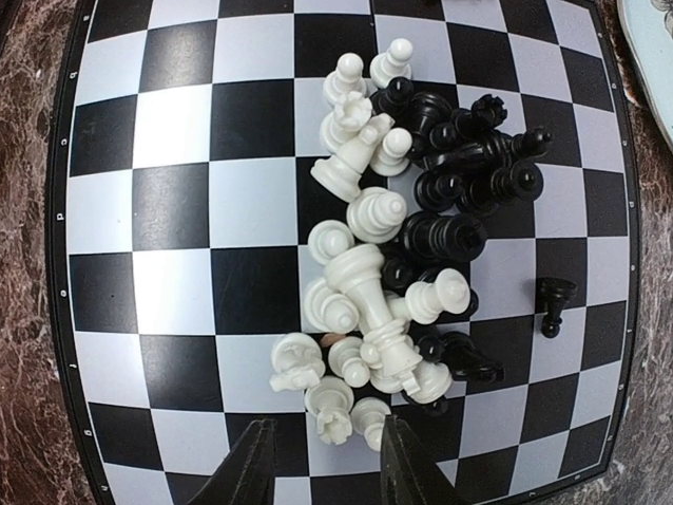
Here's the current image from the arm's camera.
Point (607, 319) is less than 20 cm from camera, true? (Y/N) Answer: Y
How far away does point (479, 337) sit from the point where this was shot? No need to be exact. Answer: 13 cm
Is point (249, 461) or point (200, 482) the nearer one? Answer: point (249, 461)
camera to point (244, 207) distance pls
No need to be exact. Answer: 12 cm
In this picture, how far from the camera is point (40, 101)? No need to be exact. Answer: 13 cm
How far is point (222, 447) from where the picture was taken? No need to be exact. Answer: 13 cm
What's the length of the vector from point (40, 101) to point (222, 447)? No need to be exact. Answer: 19 cm
